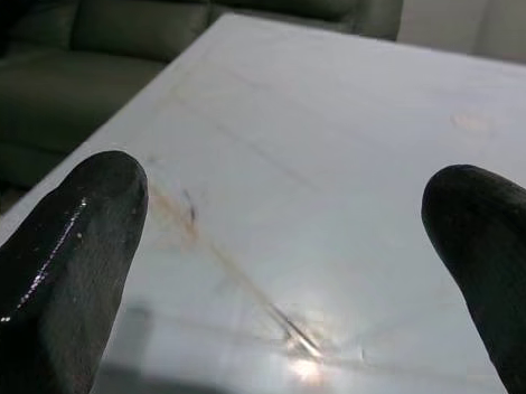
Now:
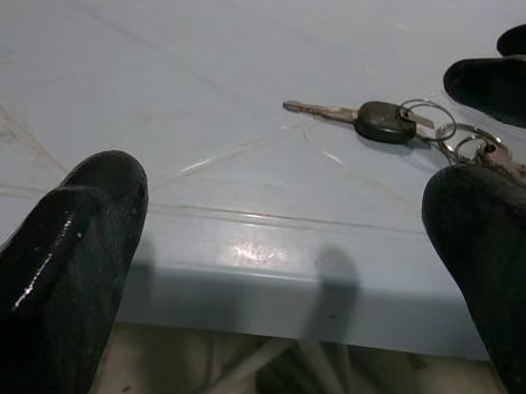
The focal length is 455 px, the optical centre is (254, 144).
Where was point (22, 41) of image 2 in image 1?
[210, 180]
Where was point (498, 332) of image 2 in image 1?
on the gripper
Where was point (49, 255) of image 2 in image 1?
on the gripper
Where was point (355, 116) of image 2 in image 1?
hidden
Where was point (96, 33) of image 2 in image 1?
[264, 171]
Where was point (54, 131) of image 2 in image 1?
[266, 278]
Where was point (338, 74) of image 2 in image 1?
hidden
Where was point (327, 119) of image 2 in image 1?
hidden
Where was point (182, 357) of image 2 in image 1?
out of view
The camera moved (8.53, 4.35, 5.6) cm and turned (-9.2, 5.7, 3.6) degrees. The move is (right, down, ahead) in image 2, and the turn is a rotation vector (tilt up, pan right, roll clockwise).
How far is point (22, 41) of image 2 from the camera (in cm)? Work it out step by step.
In image 1: (210, 180)
Lens distortion: small
With the camera's turn undone = (210, 180) rotated by (9.2, -5.7, -3.6) degrees = (164, 111)
Disparity in x = 164 − 22 = 142 px
Pixels from centre = 164 − 254 = -90 px
Depth = (focal length × move right − pixels from centre × move ahead) / disparity = (455 × 8.53 − (-90) × 5.6) / 142 = (3881.15 − (-504)) / 142 = 4385.15 / 142 = 30.9 cm
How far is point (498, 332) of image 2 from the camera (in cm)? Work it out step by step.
In image 1: it moves with the camera, so can't triangulate
Estimated depth ≈ 7.7 cm
